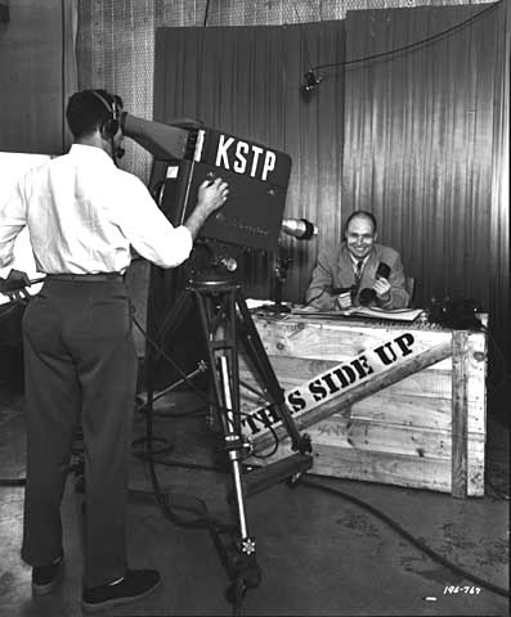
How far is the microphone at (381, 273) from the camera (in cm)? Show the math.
Edges: (386, 264), (363, 306)
Physical span across the view ≈ 22.8 cm
Span in pixels = √((386 - 363)² + (306 - 264)²) = 48 px
Focal length ≈ 670 px
Depth = focal length · physical span / span in pixels = 670 · 22.8 / 48 = 318.2 cm
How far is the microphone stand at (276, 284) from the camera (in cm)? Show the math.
Edges: (288, 258), (275, 314)
Physical span across the view ≈ 25.6 cm
Span in pixels = √((288 - 275)² + (314 - 258)²) = 57 px
Depth = focal length · physical span / span in pixels = 670 · 25.6 / 57 = 300.9 cm
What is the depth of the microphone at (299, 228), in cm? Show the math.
Edges: (281, 228), (318, 230)
Physical span across the view ≈ 15.7 cm
Span in pixels = √((318 - 281)² + (230 - 228)²) = 37 px
Depth = focal length · physical span / span in pixels = 670 · 15.7 / 37 = 284.3 cm
